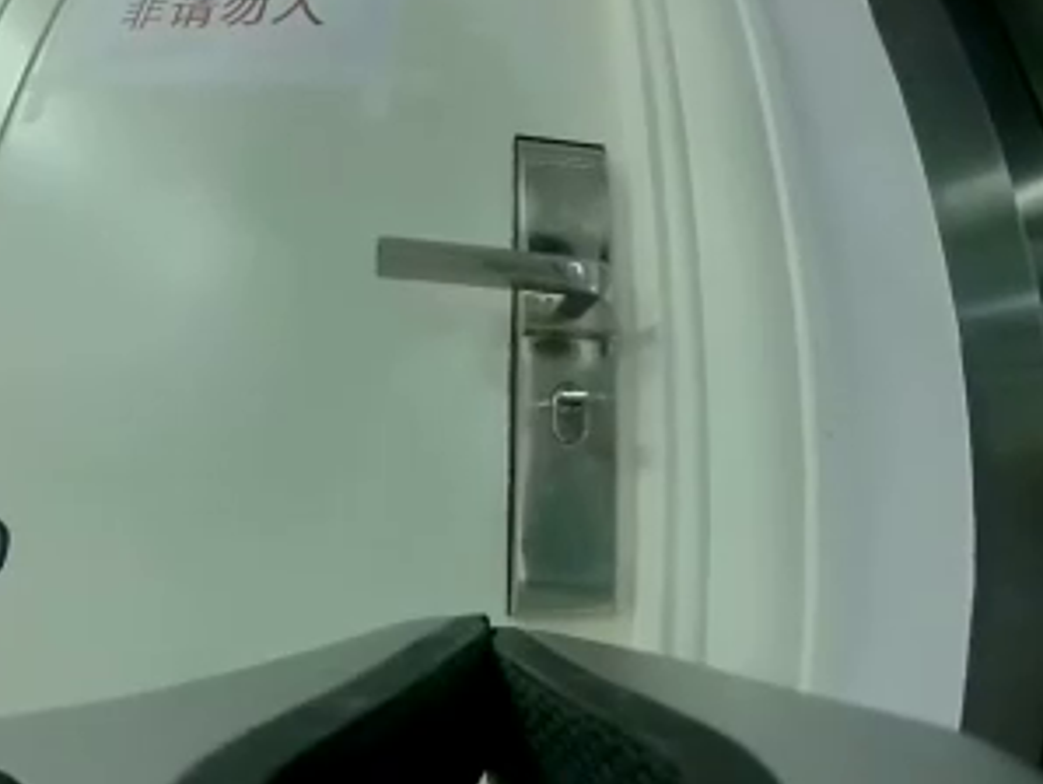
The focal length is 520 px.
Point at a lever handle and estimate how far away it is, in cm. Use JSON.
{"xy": [484, 271], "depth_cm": 29.1}
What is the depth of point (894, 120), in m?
0.41
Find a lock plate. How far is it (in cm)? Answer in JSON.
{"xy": [565, 365], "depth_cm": 34.4}
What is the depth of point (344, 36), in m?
0.38
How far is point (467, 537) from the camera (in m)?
0.32
